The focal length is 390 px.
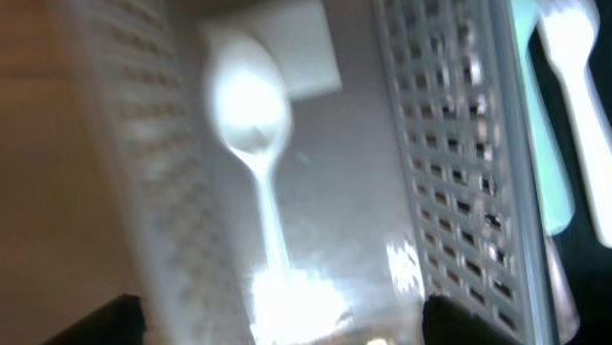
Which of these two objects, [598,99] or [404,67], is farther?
[598,99]

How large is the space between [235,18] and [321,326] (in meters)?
0.178

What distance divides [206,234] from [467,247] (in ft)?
0.404

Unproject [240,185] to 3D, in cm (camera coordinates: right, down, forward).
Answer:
(-3.6, 0.7, 21.2)

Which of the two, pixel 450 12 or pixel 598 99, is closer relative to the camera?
pixel 450 12

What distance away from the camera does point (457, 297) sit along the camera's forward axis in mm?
195

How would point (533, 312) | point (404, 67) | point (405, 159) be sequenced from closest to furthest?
point (533, 312) → point (404, 67) → point (405, 159)

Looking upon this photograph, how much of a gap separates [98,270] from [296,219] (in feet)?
0.378

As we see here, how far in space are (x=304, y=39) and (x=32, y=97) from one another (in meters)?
0.144

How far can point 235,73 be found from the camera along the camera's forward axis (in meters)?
0.203

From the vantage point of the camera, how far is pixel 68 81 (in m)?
0.194

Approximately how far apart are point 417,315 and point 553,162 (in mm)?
114

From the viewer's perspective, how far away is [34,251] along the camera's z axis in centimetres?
20.5

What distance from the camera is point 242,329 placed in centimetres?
22.0

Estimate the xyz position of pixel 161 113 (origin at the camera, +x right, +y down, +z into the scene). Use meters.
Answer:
(-0.058, -0.024, 0.153)

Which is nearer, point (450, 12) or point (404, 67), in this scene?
point (450, 12)

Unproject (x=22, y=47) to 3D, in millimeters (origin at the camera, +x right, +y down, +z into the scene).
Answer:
(-144, -63, 189)

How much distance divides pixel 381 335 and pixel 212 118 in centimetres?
16.2

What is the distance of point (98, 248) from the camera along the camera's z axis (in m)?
0.210

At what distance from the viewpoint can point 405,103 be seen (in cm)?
19.9

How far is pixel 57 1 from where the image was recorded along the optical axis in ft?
0.615

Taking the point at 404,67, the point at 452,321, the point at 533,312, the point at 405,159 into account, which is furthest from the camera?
the point at 405,159

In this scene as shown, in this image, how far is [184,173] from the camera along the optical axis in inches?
6.81
